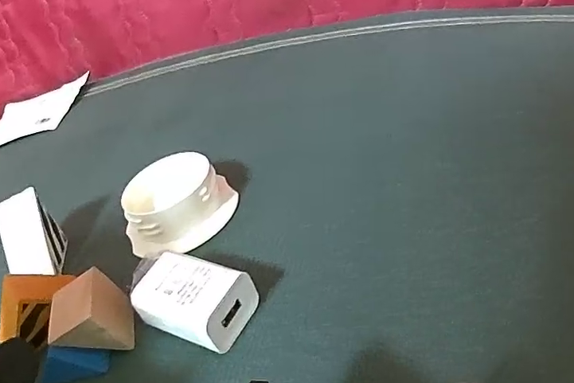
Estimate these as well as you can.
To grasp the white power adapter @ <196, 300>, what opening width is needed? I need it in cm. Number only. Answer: 3.1
